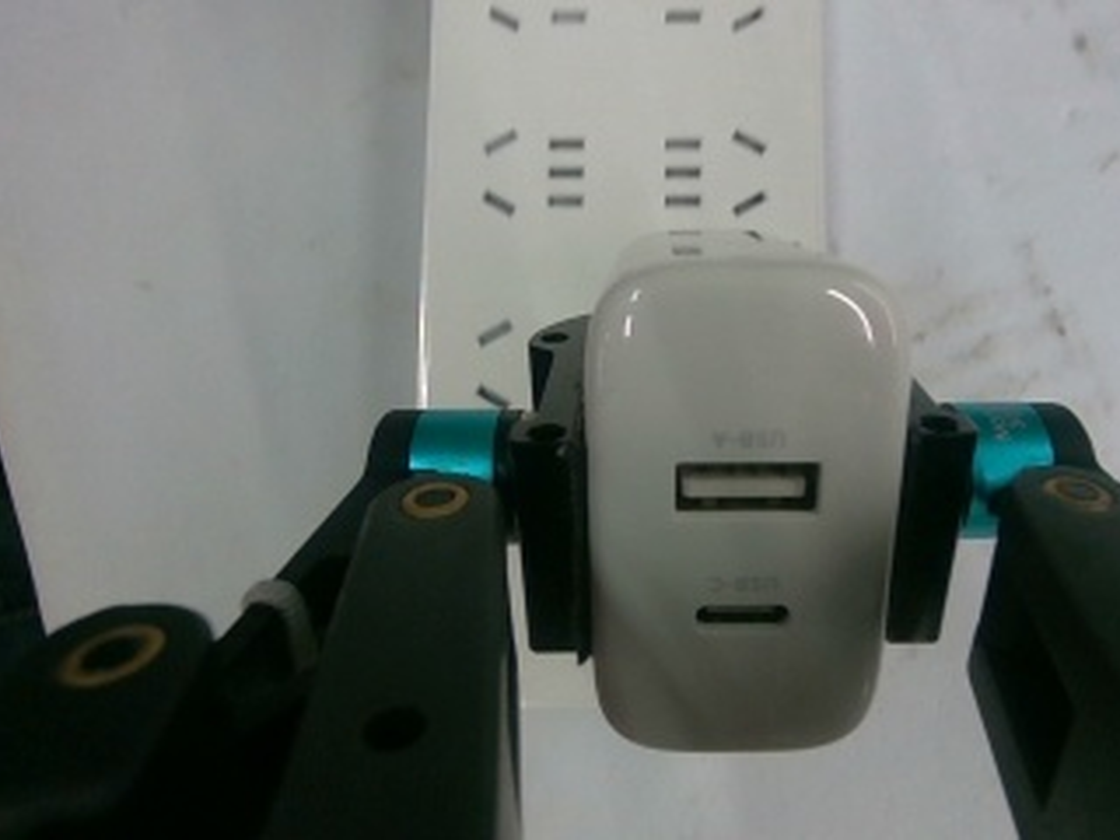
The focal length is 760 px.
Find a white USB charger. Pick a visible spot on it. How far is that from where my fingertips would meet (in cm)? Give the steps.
Where the fingertips would meet: at (710, 463), depth ≈ 11.2 cm
White USB charger: at (743, 502), depth ≈ 8.4 cm
Ahead = object depth − fingertip depth = 8.4 − 11.2 = -2.8 cm
Right of the fingertips ≈ 0.1 cm
Down from the fingertips ≈ 0.3 cm
Total distance = √(ahead² + right² + down²) = √((-2.8)² + 0.1² + 0.3²) = 2.8 cm
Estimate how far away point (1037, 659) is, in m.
0.069
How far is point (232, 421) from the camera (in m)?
0.189
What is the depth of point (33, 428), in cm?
19.0
